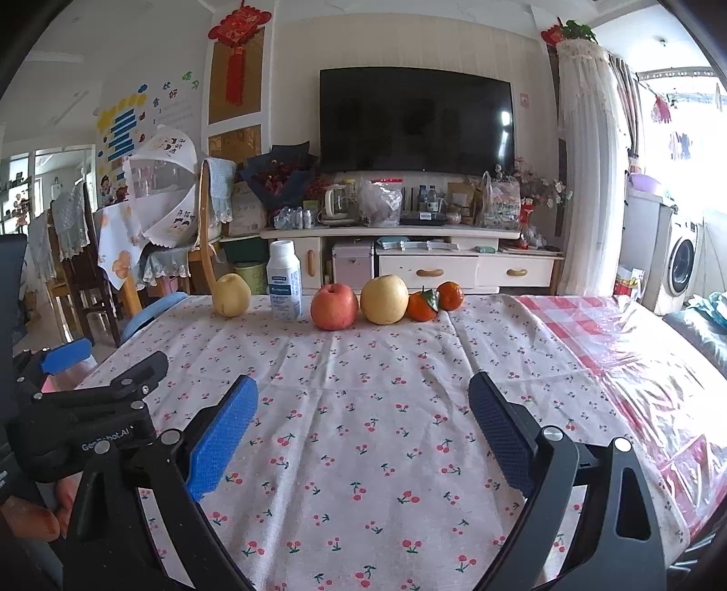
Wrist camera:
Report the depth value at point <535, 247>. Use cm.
146.6 cm
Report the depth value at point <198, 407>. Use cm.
27.0 cm
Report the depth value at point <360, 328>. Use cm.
44.9 cm
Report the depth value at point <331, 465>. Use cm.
21.7 cm
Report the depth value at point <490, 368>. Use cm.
33.7 cm
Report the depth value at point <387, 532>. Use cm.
15.6 cm
